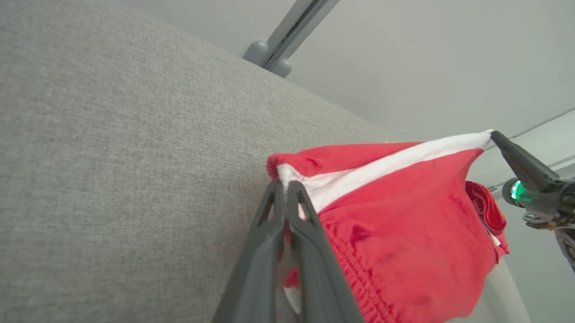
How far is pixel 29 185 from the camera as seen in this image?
0.10 m

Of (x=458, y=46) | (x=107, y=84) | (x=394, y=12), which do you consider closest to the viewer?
(x=107, y=84)

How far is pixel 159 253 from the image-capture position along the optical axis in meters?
0.11

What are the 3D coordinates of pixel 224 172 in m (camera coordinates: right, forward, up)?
(-0.041, 0.162, -0.007)

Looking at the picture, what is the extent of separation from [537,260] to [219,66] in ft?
4.03

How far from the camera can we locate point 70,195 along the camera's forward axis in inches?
4.01

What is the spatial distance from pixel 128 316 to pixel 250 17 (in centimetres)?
55.0

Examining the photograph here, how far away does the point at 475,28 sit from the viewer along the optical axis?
2.001 ft

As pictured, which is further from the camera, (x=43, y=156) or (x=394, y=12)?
(x=394, y=12)

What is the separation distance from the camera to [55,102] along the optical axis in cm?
11.9

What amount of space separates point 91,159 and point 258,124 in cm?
12.4

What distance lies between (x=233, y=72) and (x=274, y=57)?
0.39 meters

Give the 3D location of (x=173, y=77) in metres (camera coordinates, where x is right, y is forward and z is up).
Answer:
(-0.083, 0.181, 0.061)

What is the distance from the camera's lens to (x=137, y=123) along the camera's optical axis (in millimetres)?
141

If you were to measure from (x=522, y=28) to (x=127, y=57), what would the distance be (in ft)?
3.01

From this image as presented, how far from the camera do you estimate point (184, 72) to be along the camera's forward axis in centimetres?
19.3

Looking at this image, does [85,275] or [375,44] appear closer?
[85,275]

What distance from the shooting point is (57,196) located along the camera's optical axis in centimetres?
9.9

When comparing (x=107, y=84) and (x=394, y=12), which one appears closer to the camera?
(x=107, y=84)

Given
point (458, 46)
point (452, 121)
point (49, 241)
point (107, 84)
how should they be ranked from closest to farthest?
point (49, 241)
point (107, 84)
point (458, 46)
point (452, 121)

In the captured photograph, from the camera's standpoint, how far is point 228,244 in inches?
5.34

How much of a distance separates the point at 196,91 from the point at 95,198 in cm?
10.7

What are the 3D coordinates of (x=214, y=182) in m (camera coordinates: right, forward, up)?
(-0.045, 0.152, -0.013)
